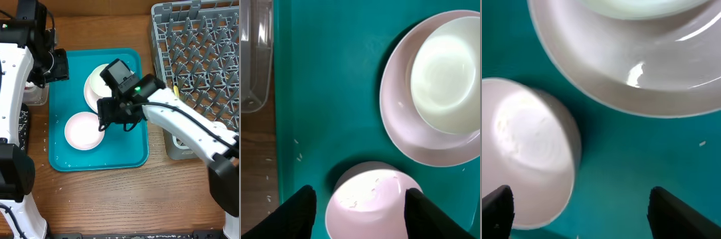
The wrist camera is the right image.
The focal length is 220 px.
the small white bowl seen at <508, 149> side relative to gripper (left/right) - Left.
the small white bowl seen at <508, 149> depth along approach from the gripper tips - 12cm.
